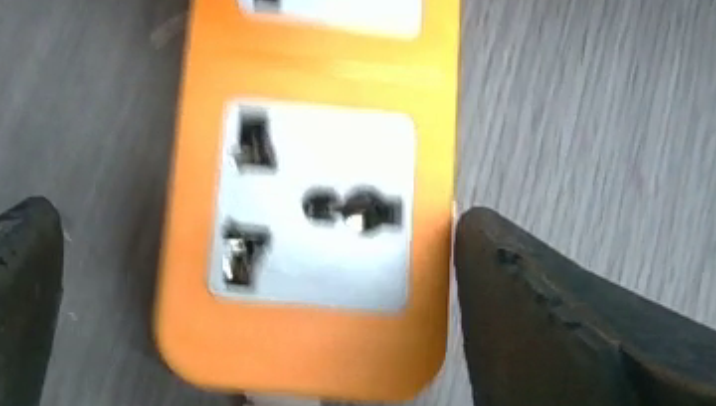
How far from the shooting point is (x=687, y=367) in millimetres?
83

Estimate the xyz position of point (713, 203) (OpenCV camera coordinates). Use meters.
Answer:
(0.078, 0.000, 0.199)

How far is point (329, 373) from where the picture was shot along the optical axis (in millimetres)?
142

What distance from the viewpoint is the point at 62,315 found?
6.42 inches

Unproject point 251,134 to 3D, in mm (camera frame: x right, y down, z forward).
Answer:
(-18, -12, 145)

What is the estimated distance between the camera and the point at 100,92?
0.559 ft

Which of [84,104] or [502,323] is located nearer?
[502,323]

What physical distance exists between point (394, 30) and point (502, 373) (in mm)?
63

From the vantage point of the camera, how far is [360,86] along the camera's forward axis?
0.15 m

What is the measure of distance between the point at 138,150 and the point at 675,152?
0.12 metres

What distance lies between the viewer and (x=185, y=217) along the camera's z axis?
0.14 m

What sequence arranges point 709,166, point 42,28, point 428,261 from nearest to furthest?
point 428,261 → point 42,28 → point 709,166

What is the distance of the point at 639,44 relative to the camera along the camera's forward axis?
0.658 feet

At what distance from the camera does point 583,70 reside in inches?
7.73

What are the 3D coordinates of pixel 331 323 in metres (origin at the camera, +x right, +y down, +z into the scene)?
(-0.005, 0.019, 0.143)

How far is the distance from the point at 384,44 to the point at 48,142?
0.07 meters

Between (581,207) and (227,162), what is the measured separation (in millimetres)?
85

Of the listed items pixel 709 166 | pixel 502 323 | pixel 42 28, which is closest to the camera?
pixel 502 323

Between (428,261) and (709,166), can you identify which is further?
(709,166)

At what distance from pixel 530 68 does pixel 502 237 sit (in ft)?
0.25

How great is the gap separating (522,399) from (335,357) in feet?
0.12

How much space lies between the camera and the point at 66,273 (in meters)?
0.16

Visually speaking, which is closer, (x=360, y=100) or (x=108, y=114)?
(x=360, y=100)
